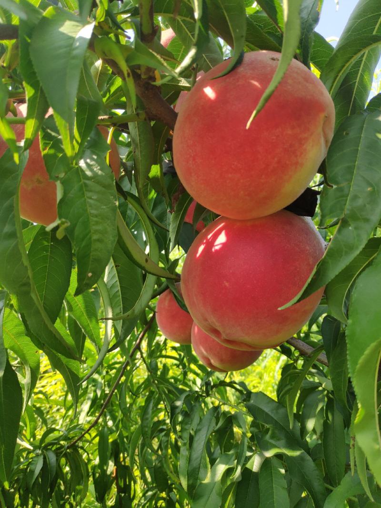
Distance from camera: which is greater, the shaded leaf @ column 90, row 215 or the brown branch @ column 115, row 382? the brown branch
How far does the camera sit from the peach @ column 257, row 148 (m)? about 0.387 m
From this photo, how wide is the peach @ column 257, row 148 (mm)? about 78 mm
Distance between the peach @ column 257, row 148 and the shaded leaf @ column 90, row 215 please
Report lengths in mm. about 91 mm
